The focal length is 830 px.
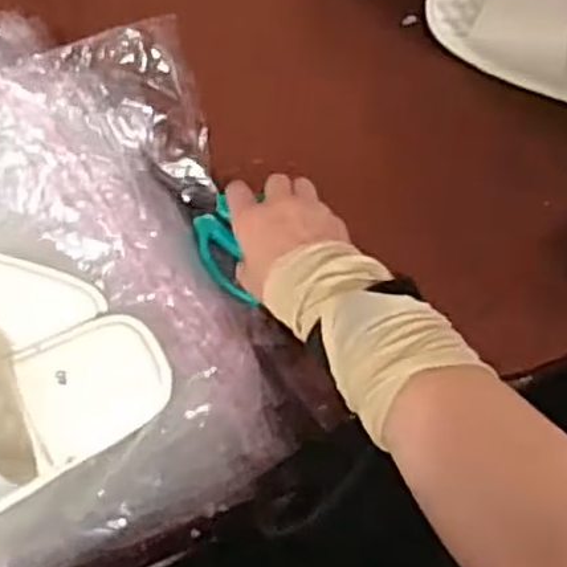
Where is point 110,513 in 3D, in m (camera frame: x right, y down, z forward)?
(-0.111, 0.147, 0.509)

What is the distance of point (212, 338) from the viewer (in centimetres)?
56.7

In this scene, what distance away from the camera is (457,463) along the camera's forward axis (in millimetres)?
409

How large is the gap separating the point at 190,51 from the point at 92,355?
314 millimetres

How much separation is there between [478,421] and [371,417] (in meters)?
0.07

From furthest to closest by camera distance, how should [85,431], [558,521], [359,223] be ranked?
[359,223]
[85,431]
[558,521]

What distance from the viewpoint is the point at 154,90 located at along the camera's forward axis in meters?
0.63

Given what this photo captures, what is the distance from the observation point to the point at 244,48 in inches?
28.24

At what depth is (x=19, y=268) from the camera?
548 mm

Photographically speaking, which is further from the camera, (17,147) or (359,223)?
(359,223)

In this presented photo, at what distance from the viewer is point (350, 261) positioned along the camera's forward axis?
1.664 feet

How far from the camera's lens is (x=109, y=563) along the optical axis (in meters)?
0.53

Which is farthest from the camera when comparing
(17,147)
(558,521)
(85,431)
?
(17,147)

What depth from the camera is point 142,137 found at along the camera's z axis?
62.6 centimetres

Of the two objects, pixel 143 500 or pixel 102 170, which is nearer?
pixel 143 500

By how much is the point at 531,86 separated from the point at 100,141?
36.2 cm

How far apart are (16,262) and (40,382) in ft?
0.29

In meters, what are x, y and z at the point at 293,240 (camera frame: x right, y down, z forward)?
(0.004, -0.026, 0.534)

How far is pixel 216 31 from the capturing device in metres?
0.72

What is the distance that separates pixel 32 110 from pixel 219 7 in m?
0.23

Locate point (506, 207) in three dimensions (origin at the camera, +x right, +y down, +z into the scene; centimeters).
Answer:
(17.4, -5.8, 69.7)

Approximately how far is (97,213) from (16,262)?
0.219 feet

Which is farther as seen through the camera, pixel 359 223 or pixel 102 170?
pixel 359 223
